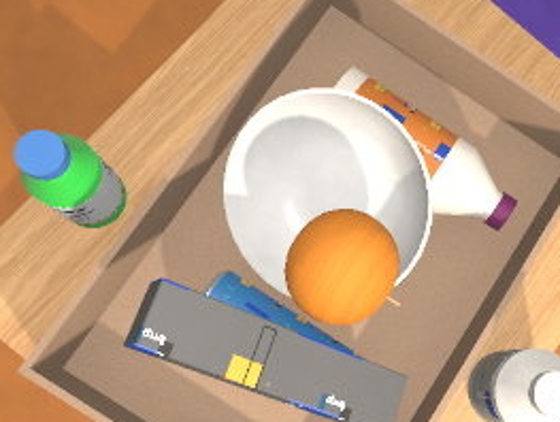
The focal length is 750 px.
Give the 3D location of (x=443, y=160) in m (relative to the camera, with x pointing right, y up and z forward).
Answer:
(0.126, 0.039, 0.571)

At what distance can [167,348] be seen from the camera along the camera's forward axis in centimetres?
47.1

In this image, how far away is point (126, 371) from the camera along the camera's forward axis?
0.61m

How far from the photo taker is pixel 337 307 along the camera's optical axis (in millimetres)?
500

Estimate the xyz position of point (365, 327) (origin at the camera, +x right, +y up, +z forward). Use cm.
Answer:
(6.9, -9.4, 60.9)

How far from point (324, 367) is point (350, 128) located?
185mm

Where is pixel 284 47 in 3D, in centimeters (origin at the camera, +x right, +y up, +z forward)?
(0.5, 13.0, 61.6)

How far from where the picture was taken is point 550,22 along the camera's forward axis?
149.7cm

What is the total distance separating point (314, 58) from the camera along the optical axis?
25.84 inches

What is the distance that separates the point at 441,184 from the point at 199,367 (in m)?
0.23

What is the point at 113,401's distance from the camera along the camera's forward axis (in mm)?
601

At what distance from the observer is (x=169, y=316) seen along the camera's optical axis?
47.5 centimetres

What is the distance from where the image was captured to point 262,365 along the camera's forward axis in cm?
48.9

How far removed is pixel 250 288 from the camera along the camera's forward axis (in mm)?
578
